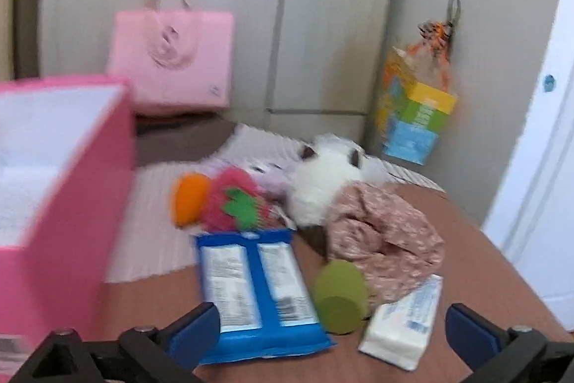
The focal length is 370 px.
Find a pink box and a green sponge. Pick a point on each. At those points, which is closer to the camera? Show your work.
Pink box: pixel (32, 161), depth: about 32.4 cm
Green sponge: pixel (340, 295), depth: about 23.6 cm
Compare the depths: 23.6 < 32.4
Closer to the camera: green sponge
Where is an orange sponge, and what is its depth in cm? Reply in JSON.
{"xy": [191, 190], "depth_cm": 30.9}
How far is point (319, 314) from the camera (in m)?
0.238
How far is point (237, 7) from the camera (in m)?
0.878
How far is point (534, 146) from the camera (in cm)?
64.9
